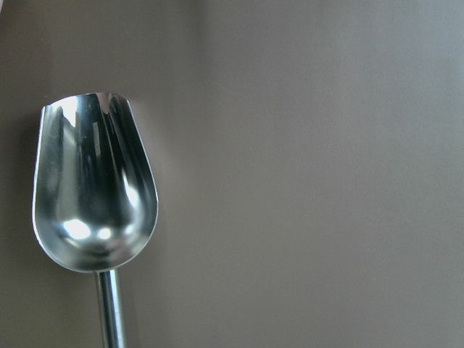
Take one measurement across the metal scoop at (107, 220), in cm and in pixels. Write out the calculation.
Real size ~ 9.5 cm
Endpoints: (32, 220), (156, 220)
Size in pixels = 156 - 32 = 124 px
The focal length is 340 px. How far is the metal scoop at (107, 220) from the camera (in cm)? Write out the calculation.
Depth = focal length * real size / size in pixels = 340 * 9.5 / 124 = 26.0 cm
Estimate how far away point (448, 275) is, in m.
0.33
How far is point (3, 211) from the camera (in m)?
0.29
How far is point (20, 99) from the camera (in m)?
0.28
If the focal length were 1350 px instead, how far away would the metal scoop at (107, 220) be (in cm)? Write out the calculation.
Depth = focal length * real size / size in pixels = 1350 * 9.5 / 124 = 103.4 cm
